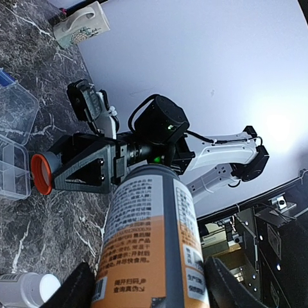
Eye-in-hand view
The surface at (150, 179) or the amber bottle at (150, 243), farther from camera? surface at (150, 179)
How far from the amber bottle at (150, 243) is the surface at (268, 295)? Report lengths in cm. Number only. 714.9
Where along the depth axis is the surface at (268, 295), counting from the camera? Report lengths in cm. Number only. 490.4
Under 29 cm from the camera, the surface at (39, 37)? no
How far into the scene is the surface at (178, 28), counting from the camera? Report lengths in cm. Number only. 71.7
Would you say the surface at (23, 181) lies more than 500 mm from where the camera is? no
